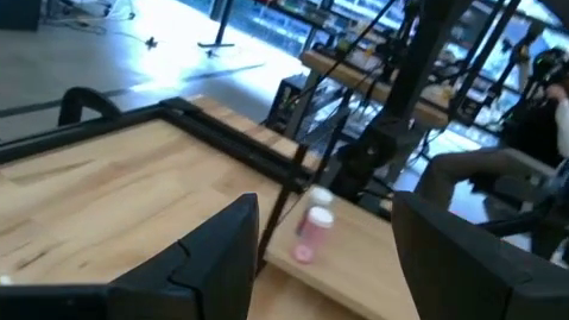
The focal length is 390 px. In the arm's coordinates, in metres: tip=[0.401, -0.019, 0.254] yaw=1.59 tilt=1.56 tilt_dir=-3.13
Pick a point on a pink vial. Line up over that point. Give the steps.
Pink vial: pixel (318, 221)
Where the gripper would land: below the picture
Gap right in the picture ≈ 0.082 m
Gap up in the picture ≈ 0.251 m
Picture right, in the arm's axes = (cos(yaw), sin(yaw)) = (cos(1.59), sin(1.59)) = (-0.019, 1.000)
Picture up, in the arm's axes = (-sin(yaw), cos(yaw)) = (-1.000, -0.019)
Move = gap right × picture right + gap up × picture up = 0.082 × (-0.019, 1.000) + 0.251 × (-1.000, -0.019) = (-0.253, 0.077) m
Target = tip + move = (0.401, -0.019) + (-0.253, 0.077) = (0.148, 0.058) m
Length of the move = √((-0.253)² + 0.077²) = 0.264 m
Lined up before moving (within 0.02 m)? 0.264 ≥ 0.02, so no
